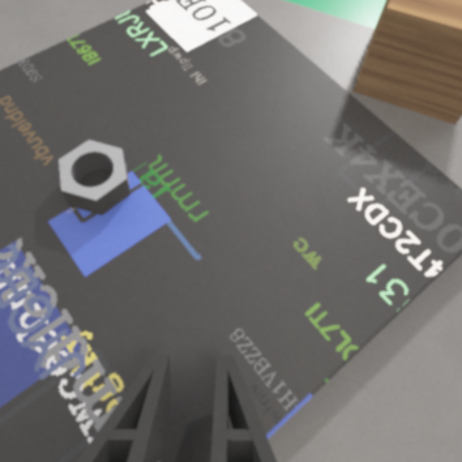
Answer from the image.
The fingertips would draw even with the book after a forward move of 1.6cm.
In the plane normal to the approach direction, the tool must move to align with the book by 3.7cm to the left and 1.1cm up.
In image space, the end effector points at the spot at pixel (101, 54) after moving up.
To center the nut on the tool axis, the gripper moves 3.7cm to the left and 4.7cm up.
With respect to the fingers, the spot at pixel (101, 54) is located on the left.
